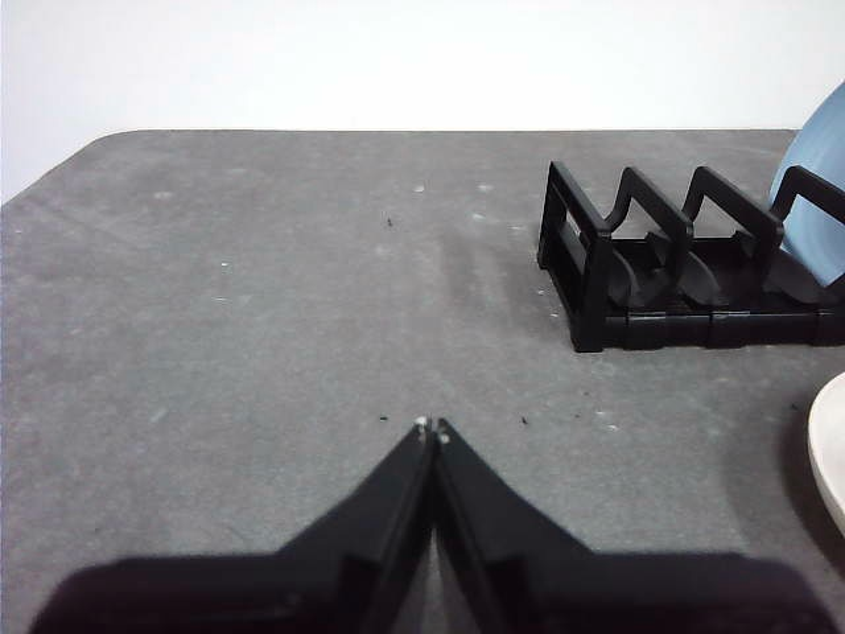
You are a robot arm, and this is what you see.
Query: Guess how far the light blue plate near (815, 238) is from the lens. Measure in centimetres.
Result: 43.8
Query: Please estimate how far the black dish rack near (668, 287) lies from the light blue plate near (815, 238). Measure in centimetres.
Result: 16.8
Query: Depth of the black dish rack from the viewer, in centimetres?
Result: 35.4
